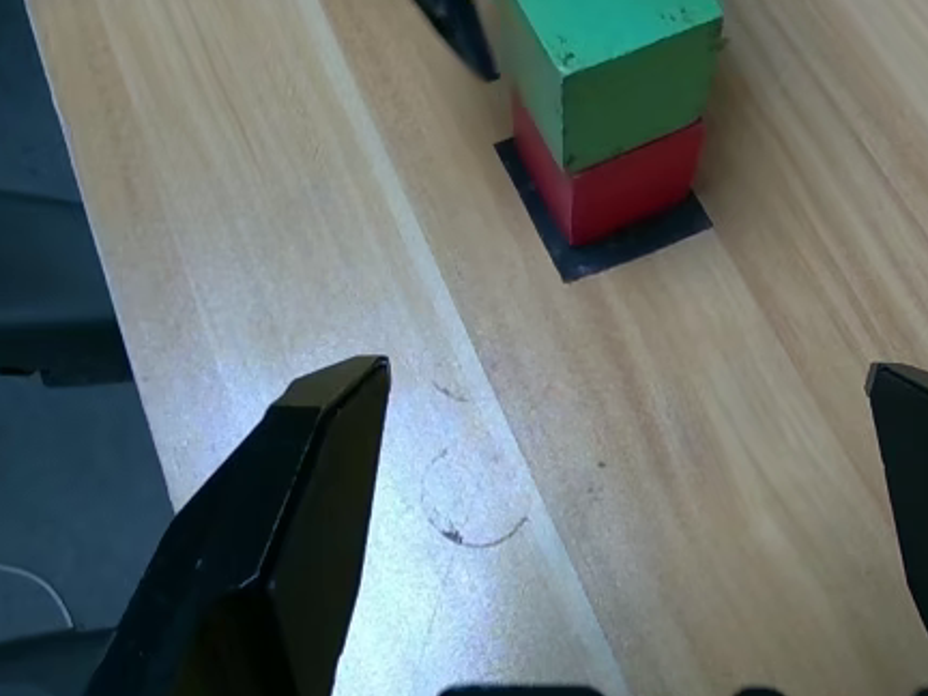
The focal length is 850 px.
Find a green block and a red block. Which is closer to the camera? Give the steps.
Green block: pixel (609, 20), depth ≈ 19.1 cm
Red block: pixel (609, 196), depth ≈ 23.8 cm
Compare the depths: 19.1 < 23.8
Closer: green block
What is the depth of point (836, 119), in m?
0.273
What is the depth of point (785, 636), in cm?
21.4
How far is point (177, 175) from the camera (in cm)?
26.5
